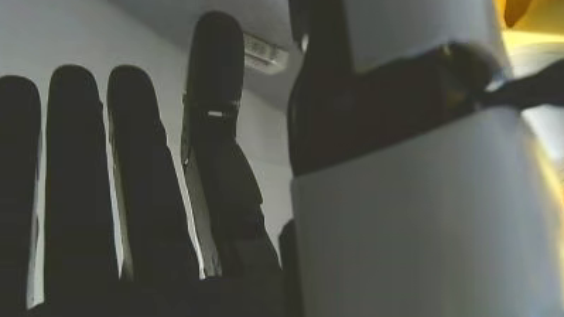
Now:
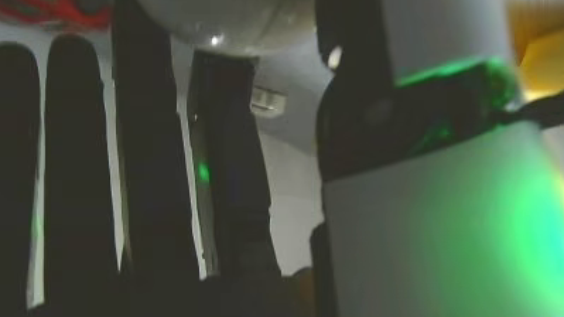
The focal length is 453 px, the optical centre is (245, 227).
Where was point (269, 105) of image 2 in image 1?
[272, 59]
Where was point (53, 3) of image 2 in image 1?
out of view
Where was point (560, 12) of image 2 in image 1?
out of view
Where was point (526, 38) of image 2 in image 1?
out of view
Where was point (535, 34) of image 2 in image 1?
out of view
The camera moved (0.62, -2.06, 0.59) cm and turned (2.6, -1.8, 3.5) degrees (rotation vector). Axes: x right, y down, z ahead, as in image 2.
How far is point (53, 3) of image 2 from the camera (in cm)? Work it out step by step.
In image 1: out of view, so can't triangulate
Depth by eye ≈ 17.7 cm
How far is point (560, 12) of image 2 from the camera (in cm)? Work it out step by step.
In image 1: out of view, so can't triangulate
Depth by eye ≈ 13.2 cm
